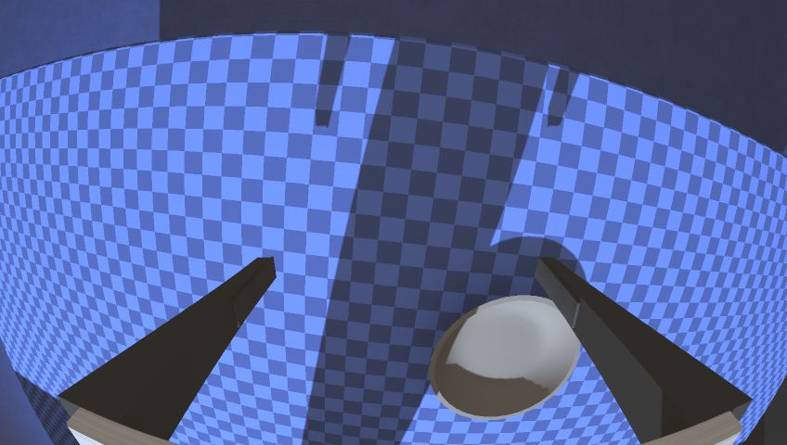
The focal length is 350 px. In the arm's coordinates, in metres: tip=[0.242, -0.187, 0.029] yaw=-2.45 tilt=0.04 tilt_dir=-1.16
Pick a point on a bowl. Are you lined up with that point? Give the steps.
Bowl: at (504, 358)
Going straight down, the gripper lands at: (405, 234)
Error right in the image ≈ 0.059 m
Error up in the image ≈ -0.076 m
Image right, in the arm's axes = (cos(yaw), sin(yaw)) = (cos(-2.45), sin(-2.45)) = (-0.770, -0.638)
Image up, in the arm's axes = (-sin(yaw), cos(yaw)) = (0.638, -0.770)
Move = error right * image right + error up * image up = 0.059 * (-0.770, -0.638) + (-0.076) * (0.638, -0.770) = (-0.094, 0.021) m
New position = tip + move = (0.242, -0.187) + (-0.094, 0.021) = (0.148, -0.166) m
Length of the move = sqrt((-0.094)^2 + 0.021^2) = 0.096 m
Lined up (within 0.02 m)? 0.096 >= 0.02, so no
